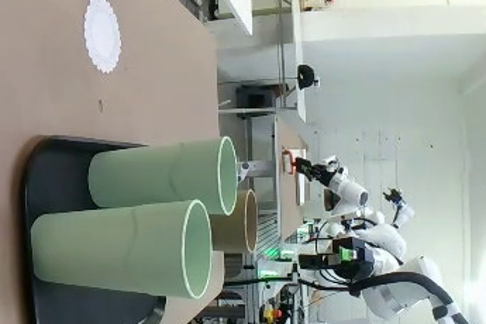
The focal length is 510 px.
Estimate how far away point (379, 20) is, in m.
3.96
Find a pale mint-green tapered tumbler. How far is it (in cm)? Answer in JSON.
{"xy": [150, 250], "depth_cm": 40.7}
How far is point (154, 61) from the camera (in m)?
0.77
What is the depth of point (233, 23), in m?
4.05
